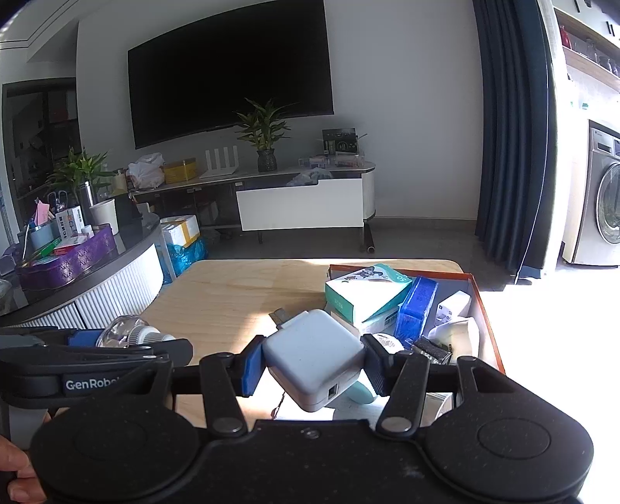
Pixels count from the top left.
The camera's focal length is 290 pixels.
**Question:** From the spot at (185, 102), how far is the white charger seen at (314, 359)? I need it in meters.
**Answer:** 1.85

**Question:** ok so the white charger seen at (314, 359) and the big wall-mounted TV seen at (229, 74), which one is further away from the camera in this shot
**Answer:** big wall-mounted TV

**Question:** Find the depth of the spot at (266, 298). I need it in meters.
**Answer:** 0.46

